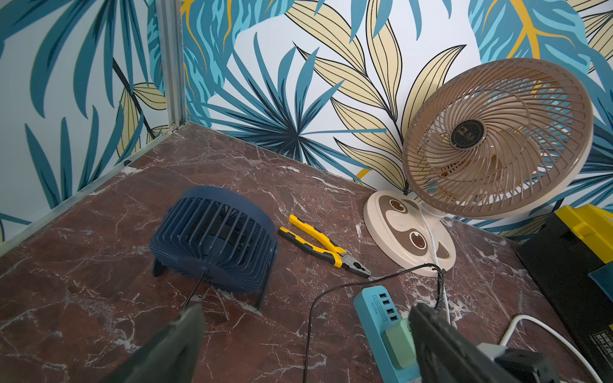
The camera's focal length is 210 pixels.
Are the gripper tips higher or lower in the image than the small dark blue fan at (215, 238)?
Lower.
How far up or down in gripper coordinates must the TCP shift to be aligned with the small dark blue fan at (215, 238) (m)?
Down by 0.042 m.
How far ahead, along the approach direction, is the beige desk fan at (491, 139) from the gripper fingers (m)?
Approximately 0.260 m.
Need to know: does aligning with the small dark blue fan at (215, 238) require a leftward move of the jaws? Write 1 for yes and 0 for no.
1
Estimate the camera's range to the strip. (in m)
Approximately 0.310 m.
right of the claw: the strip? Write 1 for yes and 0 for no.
1
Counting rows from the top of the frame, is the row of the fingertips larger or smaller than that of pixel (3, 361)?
Smaller.
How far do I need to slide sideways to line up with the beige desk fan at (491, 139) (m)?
Right by 0.282 m.
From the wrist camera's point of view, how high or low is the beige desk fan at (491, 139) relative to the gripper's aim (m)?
Up by 0.005 m.
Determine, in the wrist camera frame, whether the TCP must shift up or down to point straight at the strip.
Down.
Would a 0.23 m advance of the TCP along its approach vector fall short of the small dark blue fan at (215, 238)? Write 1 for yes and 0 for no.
0
